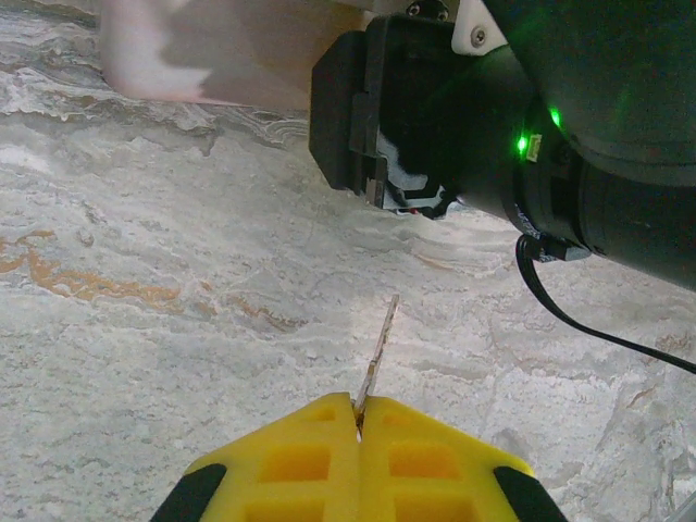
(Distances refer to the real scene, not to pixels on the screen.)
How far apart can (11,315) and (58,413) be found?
1.44 inches

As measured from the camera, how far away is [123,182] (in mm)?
173

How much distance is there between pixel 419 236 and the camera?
237 mm

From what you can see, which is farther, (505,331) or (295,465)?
(505,331)

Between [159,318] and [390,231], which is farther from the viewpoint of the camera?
[390,231]

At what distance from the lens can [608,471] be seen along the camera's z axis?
0.794ft

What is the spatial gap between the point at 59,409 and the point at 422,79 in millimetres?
160

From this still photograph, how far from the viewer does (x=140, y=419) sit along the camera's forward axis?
0.487 ft

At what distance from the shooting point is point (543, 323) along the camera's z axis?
10.21 inches

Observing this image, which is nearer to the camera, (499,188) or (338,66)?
(499,188)

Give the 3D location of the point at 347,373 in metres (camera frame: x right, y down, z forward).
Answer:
(-0.003, 0.050, 0.190)

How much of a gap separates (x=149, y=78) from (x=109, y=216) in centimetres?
5.7

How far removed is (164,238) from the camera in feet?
0.569

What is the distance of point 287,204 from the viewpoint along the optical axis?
0.205m

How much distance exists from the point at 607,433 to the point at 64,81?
0.334 metres

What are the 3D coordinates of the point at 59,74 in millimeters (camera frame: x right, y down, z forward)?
(-123, -78, 176)

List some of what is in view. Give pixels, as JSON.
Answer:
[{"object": "black cable", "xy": [576, 324]}, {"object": "thin key", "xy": [378, 353]}]

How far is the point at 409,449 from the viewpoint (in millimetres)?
71
